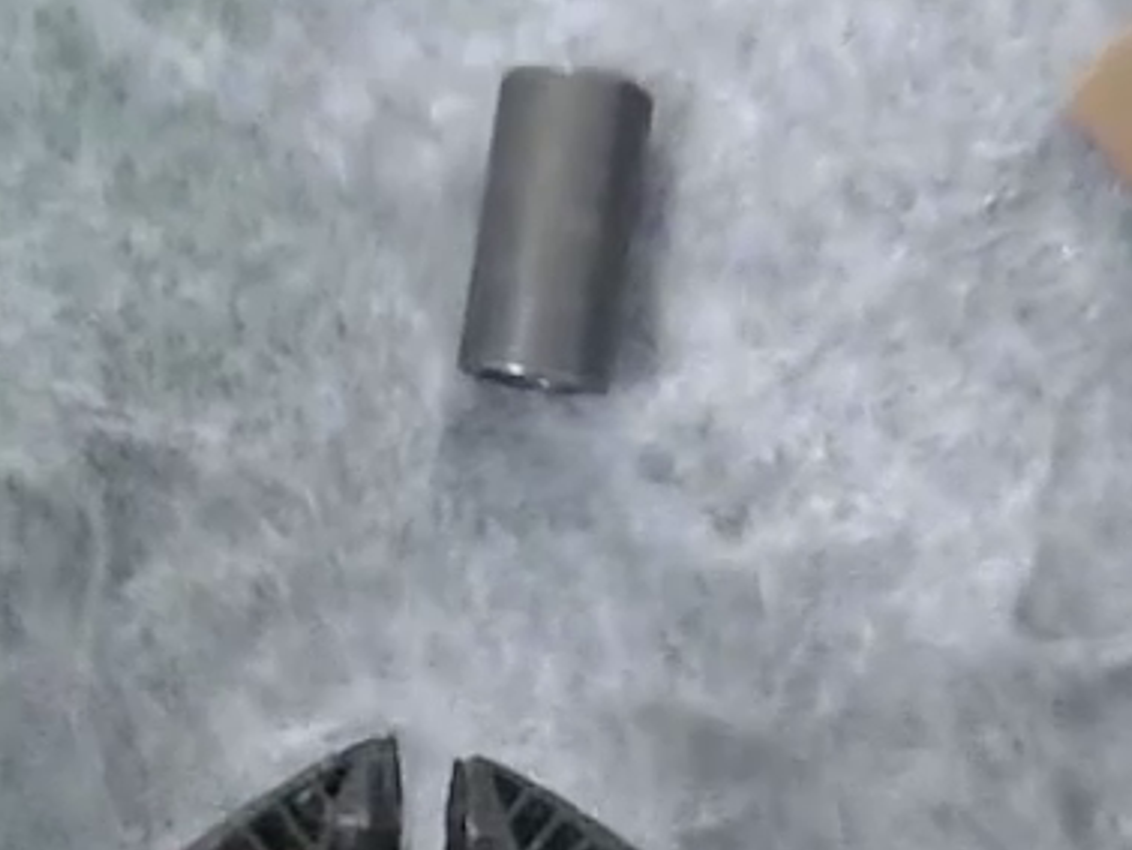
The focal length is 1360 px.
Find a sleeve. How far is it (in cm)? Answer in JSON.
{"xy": [559, 223], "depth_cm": 15.8}
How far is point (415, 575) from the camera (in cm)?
17.2
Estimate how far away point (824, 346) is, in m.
0.170
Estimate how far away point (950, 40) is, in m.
0.168
